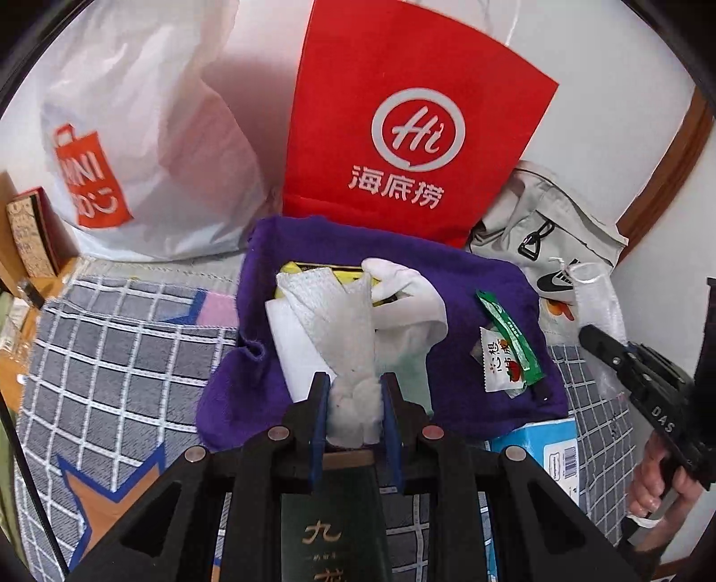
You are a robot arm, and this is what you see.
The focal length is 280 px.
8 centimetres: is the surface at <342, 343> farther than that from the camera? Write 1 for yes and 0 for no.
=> 1
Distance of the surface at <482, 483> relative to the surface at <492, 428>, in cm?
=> Roughly 17.2 centimetres.
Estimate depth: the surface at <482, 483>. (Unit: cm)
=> Roughly 6.2 centimetres from the viewpoint.
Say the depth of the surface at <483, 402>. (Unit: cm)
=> Looks like 24.5 centimetres.
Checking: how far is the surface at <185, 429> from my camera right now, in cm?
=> Somewhere near 17.0 centimetres.
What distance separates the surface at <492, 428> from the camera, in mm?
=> The depth is 203 millimetres.
